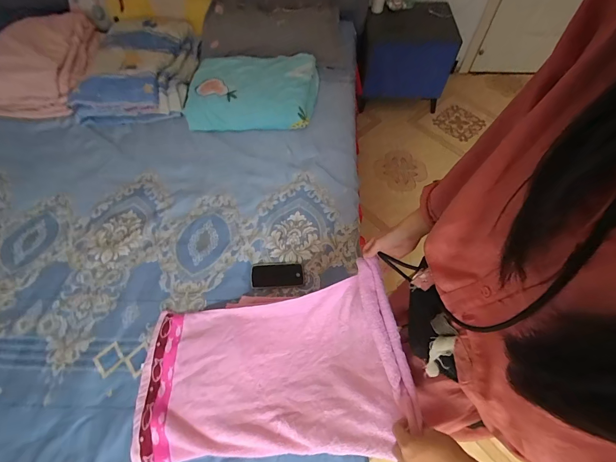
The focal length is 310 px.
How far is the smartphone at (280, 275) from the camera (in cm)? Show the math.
Opposite edges: (251, 277), (303, 274)
True span across the view ≈ 16.9 cm
Span in the image = √((303 - 251)² + (277 - 274)²) = 52 px
Depth = focal length × true span / span in the image = 310 × 16.9 / 52 = 100.8 cm
